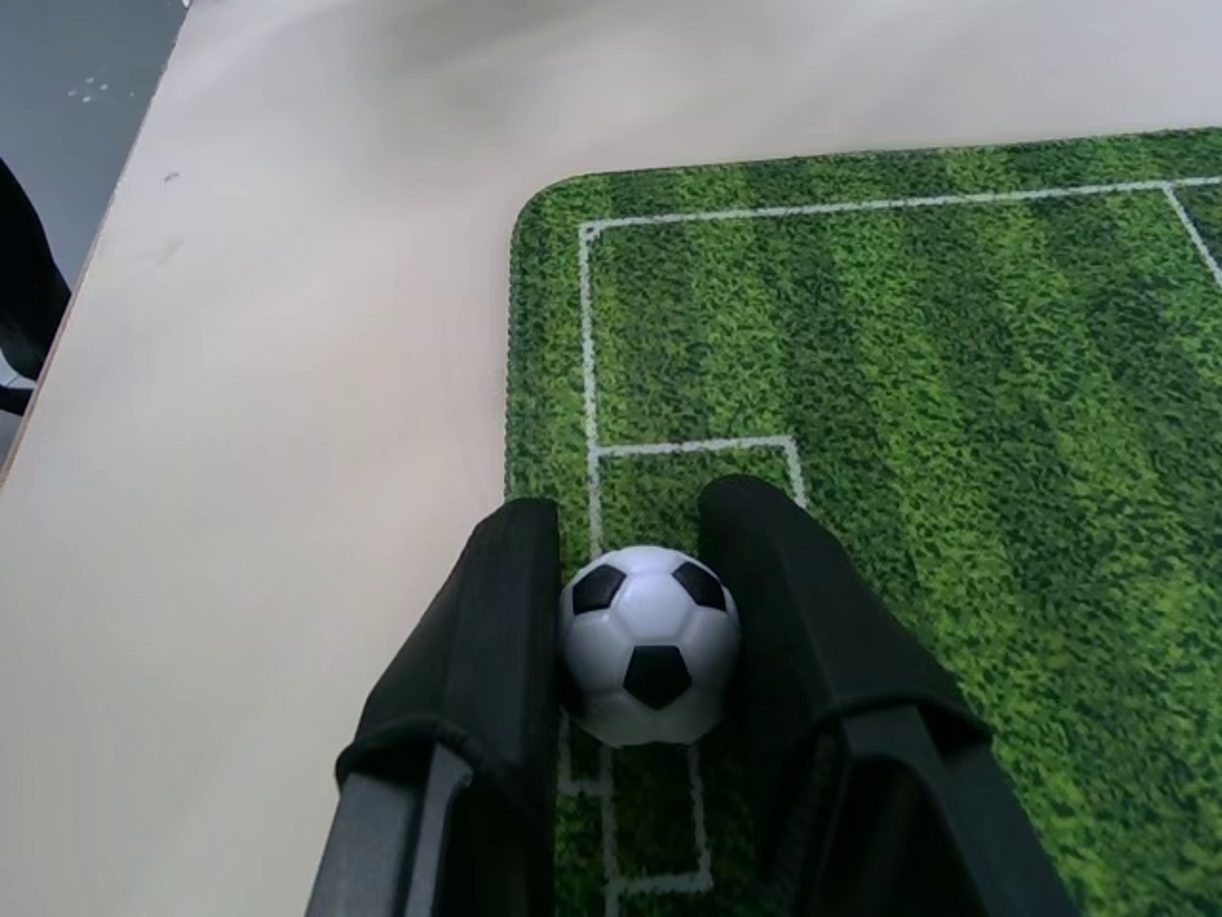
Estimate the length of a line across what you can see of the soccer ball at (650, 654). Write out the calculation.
True size ≈ 2.0 cm
Endpoints: (645, 544), (655, 741)
Size in the image = √((655 - 645)² + (741 - 544)²) = 197 px
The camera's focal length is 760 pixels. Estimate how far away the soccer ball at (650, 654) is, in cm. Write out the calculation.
Distance from the camera = focal length × true size / size in the image = 760 × 2.0 / 197 = 7.7 cm
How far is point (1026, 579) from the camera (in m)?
0.096
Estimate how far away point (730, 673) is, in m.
0.077
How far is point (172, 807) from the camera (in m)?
0.091
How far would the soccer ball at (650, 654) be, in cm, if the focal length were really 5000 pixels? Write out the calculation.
Distance from the camera = focal length × true size / size in the image = 5000 × 2.0 / 197 = 50.8 cm
